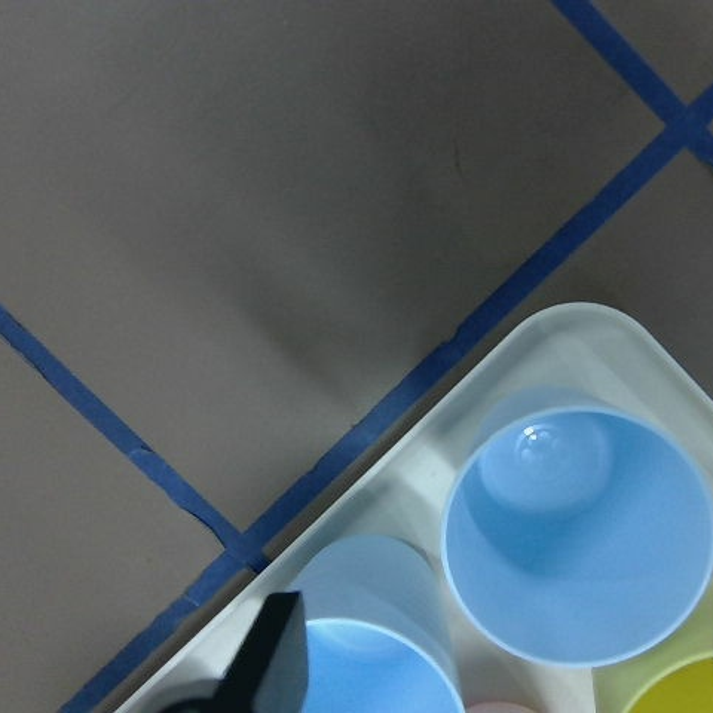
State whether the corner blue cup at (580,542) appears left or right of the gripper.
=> right
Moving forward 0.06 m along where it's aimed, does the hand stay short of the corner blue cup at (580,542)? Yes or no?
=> yes
